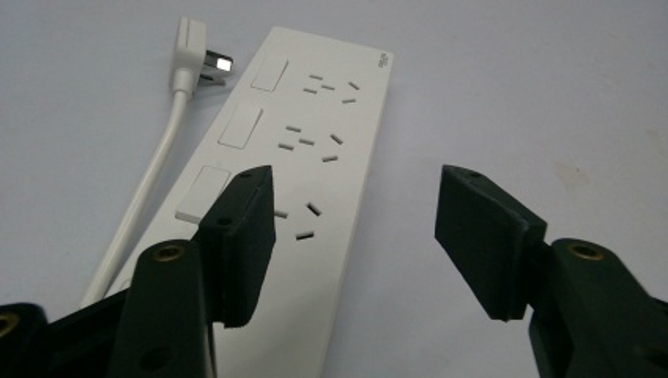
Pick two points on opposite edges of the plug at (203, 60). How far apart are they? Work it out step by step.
Real span ≈ 3.3 cm
Opposite edges: (174, 55), (230, 66)
Span in pixels = √((230 − 174)² + (66 − 55)²) = 57 px
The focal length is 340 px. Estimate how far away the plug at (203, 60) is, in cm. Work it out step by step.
Distance = focal length × real span / span in pixels = 340 × 3.3 / 57 = 19.7 cm
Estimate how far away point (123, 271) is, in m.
0.119
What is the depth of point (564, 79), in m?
0.266
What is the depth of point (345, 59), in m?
0.215
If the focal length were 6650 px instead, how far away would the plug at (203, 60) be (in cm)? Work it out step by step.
Distance = focal length × real span / span in pixels = 6650 × 3.3 / 57 = 385.0 cm
